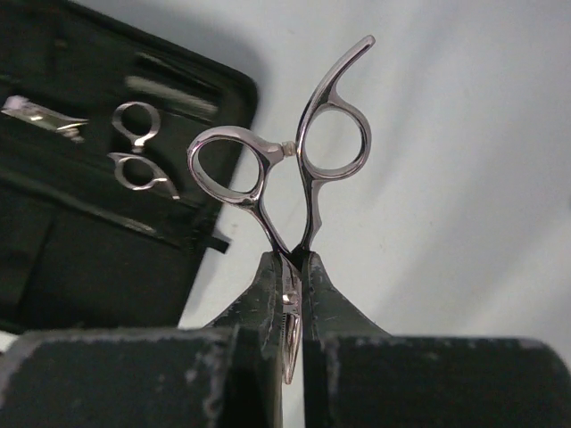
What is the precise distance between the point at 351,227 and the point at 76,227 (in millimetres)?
185

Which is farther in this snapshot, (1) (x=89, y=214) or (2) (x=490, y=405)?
(1) (x=89, y=214)

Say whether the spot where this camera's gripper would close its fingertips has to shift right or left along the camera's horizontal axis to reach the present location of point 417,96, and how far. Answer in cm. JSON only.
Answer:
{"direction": "right", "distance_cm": 8.2}

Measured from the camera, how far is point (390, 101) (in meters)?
0.247

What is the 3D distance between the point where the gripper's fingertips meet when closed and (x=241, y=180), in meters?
0.122

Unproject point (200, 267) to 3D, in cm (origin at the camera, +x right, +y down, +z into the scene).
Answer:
(-6.1, 3.8, 27.8)

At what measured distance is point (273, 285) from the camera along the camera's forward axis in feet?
0.344

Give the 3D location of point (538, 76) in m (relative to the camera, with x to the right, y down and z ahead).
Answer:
(0.164, -0.089, 0.243)

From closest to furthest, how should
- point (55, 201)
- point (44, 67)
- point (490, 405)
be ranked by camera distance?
point (490, 405) < point (44, 67) < point (55, 201)

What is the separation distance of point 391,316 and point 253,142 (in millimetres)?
220

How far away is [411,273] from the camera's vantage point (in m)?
0.281

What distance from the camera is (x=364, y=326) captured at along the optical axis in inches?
3.13

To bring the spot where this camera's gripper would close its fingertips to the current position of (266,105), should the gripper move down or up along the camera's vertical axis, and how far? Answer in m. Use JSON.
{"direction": "up", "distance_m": 0.087}

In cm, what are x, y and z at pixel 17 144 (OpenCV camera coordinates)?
(-16.9, -4.4, 24.5)

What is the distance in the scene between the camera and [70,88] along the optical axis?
0.233 m

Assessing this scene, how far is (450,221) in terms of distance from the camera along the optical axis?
0.886 ft

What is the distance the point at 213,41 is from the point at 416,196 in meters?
0.167

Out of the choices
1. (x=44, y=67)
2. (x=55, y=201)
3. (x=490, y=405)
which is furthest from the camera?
(x=55, y=201)

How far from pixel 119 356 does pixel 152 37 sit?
0.233 meters

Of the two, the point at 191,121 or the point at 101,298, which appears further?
the point at 101,298

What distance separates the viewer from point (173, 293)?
0.867ft

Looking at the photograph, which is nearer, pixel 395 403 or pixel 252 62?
pixel 395 403

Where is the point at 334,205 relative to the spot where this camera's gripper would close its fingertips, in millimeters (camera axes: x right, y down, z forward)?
(30, -24, 117)

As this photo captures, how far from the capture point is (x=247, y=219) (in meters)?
0.269

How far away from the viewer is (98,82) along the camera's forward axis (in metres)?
0.231

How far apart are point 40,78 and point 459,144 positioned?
0.267 m

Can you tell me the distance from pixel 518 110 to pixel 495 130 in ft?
0.063
